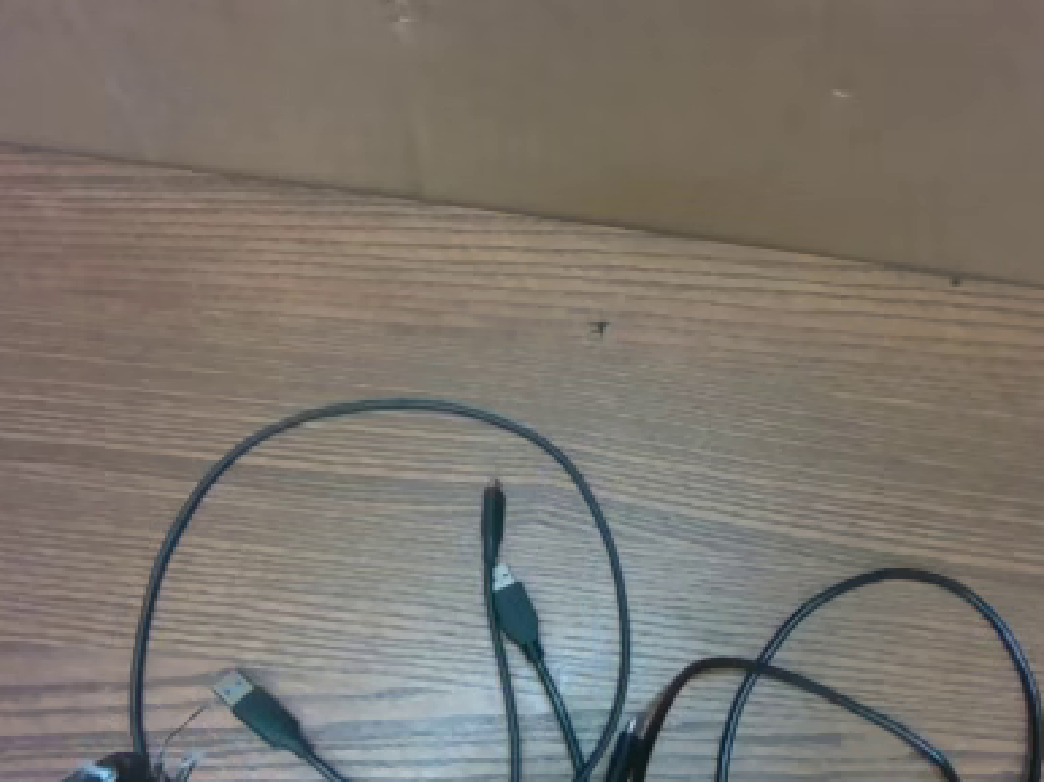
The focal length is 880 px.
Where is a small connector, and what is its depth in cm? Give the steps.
Position in the image: (261, 713)
Opposite edges: (225, 675), (303, 754)
Size in pixels = sqrt((303 - 225)^2 + (754 - 675)^2) = 111 px
Actual size ≈ 5.0 cm
Distance = focal length * actual size / size in pixels = 880 * 5.0 / 111 = 39.6 cm
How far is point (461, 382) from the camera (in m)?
0.44
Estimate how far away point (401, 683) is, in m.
0.39
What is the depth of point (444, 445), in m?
0.43
